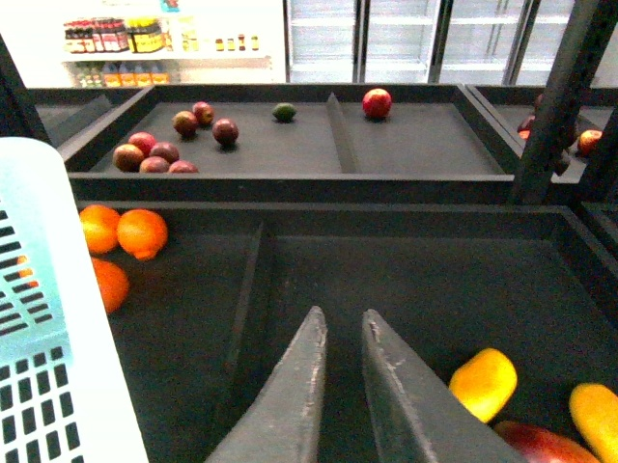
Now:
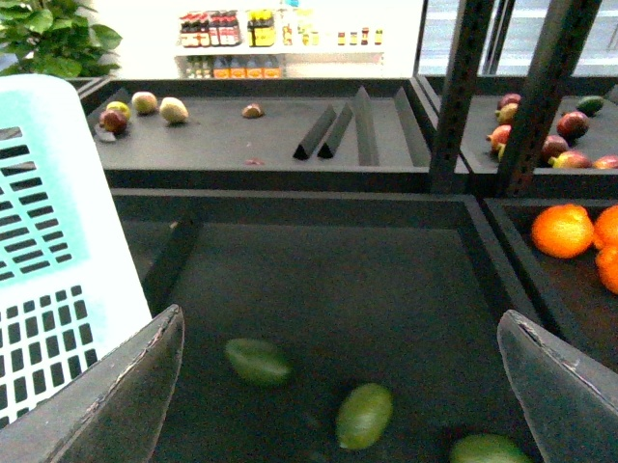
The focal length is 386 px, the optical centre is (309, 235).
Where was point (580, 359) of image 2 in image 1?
on the gripper
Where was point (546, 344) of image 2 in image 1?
on the gripper
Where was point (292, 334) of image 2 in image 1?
hidden
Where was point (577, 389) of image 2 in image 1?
on the gripper
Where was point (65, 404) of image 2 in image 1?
on the gripper
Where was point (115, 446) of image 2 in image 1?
on the gripper
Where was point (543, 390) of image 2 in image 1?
on the gripper
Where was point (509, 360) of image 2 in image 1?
on the gripper
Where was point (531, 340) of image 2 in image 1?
on the gripper
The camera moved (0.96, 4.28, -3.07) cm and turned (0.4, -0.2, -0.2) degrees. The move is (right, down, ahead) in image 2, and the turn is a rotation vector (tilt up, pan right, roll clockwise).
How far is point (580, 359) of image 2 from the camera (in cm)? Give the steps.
In image 1: it moves with the camera, so can't triangulate
Depth ≈ 7.8 cm
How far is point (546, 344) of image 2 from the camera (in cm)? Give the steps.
In image 1: it moves with the camera, so can't triangulate
Depth ≈ 8.3 cm
